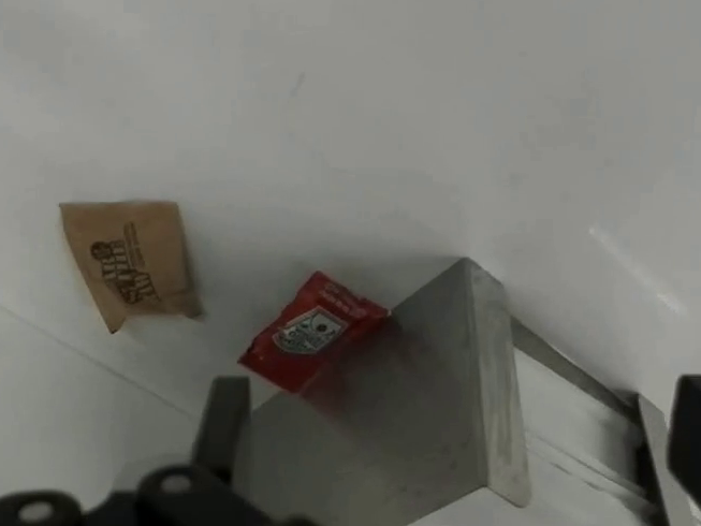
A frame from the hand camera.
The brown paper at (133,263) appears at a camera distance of 324 millimetres.
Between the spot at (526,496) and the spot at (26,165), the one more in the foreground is the spot at (526,496).
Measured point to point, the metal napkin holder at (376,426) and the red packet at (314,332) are 60 millimetres apart.
